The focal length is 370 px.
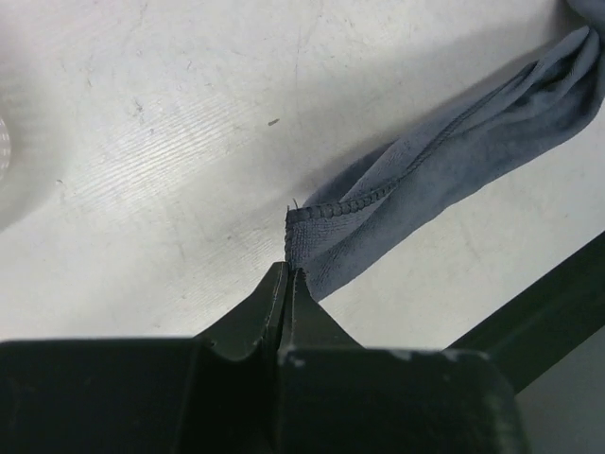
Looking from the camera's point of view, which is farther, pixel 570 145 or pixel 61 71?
pixel 570 145

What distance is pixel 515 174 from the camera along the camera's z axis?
0.459m

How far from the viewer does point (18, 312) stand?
1.100 feet

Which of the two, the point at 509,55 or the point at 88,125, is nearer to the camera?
the point at 88,125

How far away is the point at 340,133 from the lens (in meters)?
0.390

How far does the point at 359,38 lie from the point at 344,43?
1.8 cm

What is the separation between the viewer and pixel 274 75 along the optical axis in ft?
1.187

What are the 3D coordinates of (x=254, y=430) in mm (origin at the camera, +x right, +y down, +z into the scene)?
(-8, 36, 66)

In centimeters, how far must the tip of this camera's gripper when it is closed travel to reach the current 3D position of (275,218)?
23.9

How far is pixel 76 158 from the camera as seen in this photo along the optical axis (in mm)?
327

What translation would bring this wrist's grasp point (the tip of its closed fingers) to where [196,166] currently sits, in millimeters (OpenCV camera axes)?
(-95, -79, 207)

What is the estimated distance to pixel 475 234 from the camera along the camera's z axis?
457mm

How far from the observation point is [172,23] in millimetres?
330

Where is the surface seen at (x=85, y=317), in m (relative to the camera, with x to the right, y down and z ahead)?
(-0.205, 0.082, 0.351)

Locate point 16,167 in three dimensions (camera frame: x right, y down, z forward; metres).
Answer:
(-0.245, -0.055, 0.316)

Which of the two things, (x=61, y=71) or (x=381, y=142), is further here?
(x=381, y=142)

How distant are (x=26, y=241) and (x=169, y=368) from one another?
37.7 cm

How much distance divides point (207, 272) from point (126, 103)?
0.572 feet

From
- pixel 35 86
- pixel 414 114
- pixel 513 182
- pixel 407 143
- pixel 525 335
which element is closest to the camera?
pixel 35 86

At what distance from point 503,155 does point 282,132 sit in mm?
259

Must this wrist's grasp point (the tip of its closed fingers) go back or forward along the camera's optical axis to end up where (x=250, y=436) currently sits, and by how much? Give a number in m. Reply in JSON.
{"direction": "back", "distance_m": 0.084}

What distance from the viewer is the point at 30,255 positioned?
33.0 cm

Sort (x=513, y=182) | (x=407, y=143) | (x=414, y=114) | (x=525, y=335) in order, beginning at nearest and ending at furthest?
(x=407, y=143) < (x=414, y=114) < (x=513, y=182) < (x=525, y=335)

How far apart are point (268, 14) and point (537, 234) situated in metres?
0.423

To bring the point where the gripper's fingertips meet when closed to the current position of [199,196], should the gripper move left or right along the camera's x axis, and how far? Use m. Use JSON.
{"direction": "left", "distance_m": 0.093}

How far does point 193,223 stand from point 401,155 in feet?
0.717

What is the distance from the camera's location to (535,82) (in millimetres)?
418
